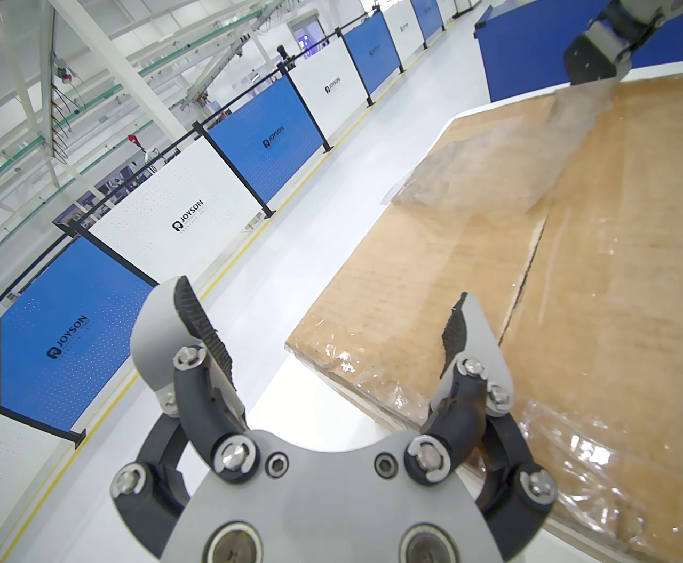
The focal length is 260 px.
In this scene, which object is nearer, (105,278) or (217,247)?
(105,278)

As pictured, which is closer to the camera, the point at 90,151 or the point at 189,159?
the point at 189,159

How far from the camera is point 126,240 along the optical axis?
2.190 m

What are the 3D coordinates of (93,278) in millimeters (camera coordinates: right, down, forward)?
(-2016, -86, 2064)

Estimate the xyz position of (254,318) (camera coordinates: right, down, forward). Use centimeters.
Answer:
(-55.5, 21.4, 182.8)

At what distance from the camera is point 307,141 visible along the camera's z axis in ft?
10.215

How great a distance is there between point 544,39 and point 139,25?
8.920 metres

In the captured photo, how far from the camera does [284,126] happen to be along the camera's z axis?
2.884 meters

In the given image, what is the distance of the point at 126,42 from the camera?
5.410m

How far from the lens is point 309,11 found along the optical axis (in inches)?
304.02

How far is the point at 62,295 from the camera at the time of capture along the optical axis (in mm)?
1928

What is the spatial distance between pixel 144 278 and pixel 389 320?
105.61 inches

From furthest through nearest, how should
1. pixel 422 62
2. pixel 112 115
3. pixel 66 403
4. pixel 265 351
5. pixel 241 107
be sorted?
pixel 112 115
pixel 422 62
pixel 241 107
pixel 66 403
pixel 265 351

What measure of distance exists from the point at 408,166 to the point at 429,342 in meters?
2.099

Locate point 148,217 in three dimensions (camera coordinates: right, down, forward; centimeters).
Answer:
(-167.4, -64.2, 227.2)

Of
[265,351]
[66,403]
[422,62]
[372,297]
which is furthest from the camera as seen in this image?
[422,62]

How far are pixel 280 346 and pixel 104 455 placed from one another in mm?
1601

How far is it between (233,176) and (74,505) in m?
2.970

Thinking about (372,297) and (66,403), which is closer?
(372,297)

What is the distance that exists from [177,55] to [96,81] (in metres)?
2.144

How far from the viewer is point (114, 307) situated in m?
2.188

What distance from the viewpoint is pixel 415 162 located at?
2.053 m

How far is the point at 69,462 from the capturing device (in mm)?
1876
